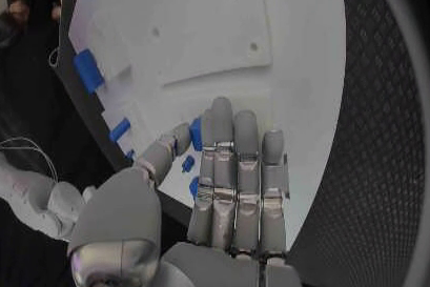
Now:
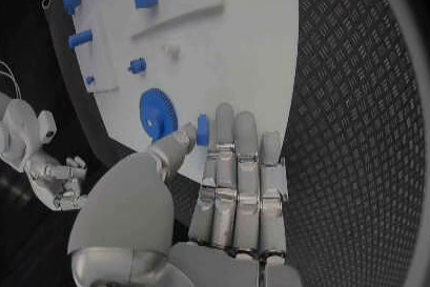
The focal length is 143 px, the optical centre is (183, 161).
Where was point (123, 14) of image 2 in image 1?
[166, 118]
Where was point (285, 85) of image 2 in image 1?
[308, 199]
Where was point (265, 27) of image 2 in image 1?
[300, 171]
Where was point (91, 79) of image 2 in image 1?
[132, 151]
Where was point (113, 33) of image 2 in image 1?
[153, 126]
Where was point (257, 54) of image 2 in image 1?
[291, 183]
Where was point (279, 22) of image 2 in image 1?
[310, 169]
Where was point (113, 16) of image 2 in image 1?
[151, 113]
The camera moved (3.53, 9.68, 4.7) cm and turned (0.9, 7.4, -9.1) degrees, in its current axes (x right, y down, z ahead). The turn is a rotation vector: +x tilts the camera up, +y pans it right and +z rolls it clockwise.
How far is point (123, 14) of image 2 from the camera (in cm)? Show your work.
Same point in image 1: (166, 118)
Lens distortion: too large to triangulate
Estimated depth ≈ 12.9 cm
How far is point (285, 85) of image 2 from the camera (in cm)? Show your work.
Same point in image 1: (308, 199)
Lens distortion: too large to triangulate
Estimated depth ≈ 8.2 cm
